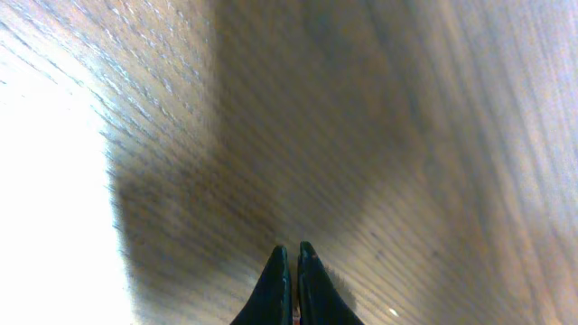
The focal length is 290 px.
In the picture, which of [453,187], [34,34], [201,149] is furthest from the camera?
[453,187]

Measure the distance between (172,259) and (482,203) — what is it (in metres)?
0.15

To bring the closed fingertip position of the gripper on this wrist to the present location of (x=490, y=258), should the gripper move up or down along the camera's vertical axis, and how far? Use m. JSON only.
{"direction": "down", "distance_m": 0.023}

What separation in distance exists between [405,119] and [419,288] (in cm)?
9.2

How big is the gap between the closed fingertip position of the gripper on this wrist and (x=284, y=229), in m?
0.01

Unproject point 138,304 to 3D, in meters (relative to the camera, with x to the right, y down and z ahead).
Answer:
(-0.046, 0.045, 0.091)

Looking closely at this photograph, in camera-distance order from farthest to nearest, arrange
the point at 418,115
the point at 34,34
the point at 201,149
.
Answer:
1. the point at 418,115
2. the point at 201,149
3. the point at 34,34

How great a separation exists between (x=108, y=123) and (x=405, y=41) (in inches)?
3.93

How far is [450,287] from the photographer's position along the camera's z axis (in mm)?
163

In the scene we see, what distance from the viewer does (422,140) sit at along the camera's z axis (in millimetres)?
123

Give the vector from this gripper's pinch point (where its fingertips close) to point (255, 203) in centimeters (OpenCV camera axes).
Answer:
(-1.0, -2.1, 0.3)

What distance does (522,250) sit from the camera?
18.7cm

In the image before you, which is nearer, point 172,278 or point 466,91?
point 172,278

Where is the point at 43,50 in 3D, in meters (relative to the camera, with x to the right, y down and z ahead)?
(-0.055, -0.025, 0.065)

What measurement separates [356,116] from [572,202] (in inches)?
7.76

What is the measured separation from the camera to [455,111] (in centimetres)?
12.6

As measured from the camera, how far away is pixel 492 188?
6.06 inches

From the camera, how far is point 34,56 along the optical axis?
65 mm

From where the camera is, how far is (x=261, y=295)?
2.51 inches

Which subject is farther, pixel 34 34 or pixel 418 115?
pixel 418 115

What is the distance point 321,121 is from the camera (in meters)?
0.10

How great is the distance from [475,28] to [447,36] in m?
0.02

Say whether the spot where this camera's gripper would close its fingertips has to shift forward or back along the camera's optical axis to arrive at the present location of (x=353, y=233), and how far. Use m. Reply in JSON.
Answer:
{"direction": "forward", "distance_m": 0.026}

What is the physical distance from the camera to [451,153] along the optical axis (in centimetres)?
13.3

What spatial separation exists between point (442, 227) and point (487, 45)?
0.281ft

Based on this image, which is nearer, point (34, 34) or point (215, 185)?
point (34, 34)

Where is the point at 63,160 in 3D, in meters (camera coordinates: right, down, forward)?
(-0.056, 0.000, 0.073)
